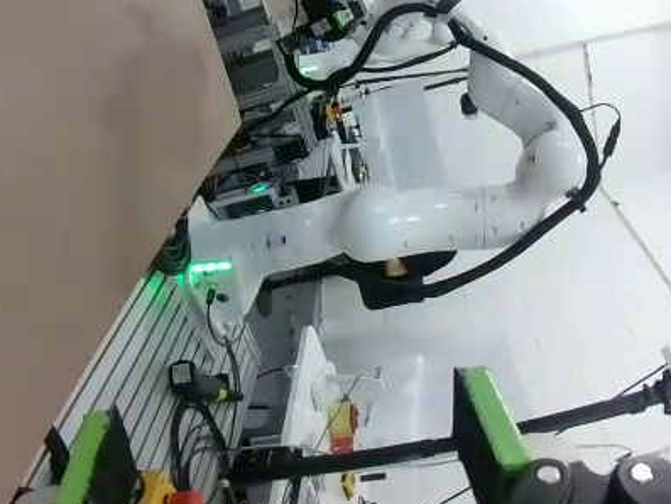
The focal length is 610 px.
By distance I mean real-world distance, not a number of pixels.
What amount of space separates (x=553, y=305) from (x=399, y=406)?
8.092ft

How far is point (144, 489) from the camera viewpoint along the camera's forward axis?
29.13 inches

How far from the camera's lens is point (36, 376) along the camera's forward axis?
45.2cm

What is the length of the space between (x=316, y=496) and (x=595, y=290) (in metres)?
3.00

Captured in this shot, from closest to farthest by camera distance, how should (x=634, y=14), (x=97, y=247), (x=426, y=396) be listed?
(x=97, y=247) < (x=426, y=396) < (x=634, y=14)

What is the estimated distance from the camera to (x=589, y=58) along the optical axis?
13.163ft

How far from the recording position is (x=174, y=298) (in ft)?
3.38

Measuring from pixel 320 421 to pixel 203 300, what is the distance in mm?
444

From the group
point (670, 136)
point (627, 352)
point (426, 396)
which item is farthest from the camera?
point (670, 136)

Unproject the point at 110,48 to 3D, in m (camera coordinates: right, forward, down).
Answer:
(-0.269, 0.676, -0.245)

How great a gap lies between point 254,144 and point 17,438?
9.276 feet

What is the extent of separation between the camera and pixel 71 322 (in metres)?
0.52

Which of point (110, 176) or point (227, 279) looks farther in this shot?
point (227, 279)

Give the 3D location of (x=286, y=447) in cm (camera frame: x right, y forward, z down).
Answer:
(-8.7, 111.5, 36.9)

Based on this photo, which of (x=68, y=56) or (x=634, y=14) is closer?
(x=68, y=56)

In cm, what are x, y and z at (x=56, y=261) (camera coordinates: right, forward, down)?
(-25.0, 51.3, 1.1)

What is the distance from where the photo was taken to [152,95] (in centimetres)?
77.5

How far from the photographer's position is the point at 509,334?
11.897 feet

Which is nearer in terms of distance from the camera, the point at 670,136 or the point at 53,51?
the point at 53,51

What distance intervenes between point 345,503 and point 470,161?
3.19 metres

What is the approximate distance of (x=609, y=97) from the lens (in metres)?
4.16

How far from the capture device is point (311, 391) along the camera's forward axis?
1.36 meters

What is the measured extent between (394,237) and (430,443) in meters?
0.36
